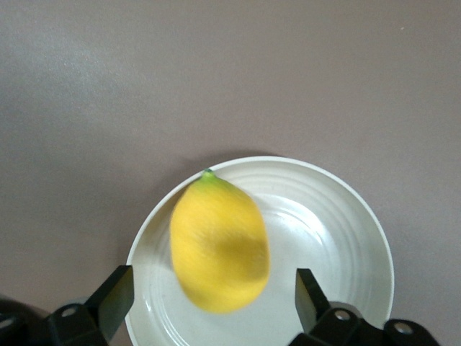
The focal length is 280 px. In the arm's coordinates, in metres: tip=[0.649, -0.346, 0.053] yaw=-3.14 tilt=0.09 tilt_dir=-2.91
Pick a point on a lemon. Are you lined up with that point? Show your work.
Lemon: pixel (220, 245)
Spot straight below the gripper: (215, 281)
Error right in the picture ≈ 0.003 m
Error up in the picture ≈ 0.024 m
Picture right, in the arm's axes = (cos(yaw), sin(yaw)) = (cos(-3.14), sin(-3.14)) = (-1.000, -0.002)
Picture up, in the arm's axes = (-sin(yaw), cos(yaw)) = (0.002, -1.000)
Move = error right * picture right + error up * picture up = 0.003 * (-1.000, -0.002) + 0.024 * (0.002, -1.000) = (-0.003, -0.024) m
Target = tip + move = (0.649, -0.346) + (-0.003, -0.024) = (0.646, -0.370) m
Distance to move = sqrt((-0.003)^2 + (-0.024)^2) = 0.024 m
Lined up (within 0.02 m)? 0.024 >= 0.02, so no
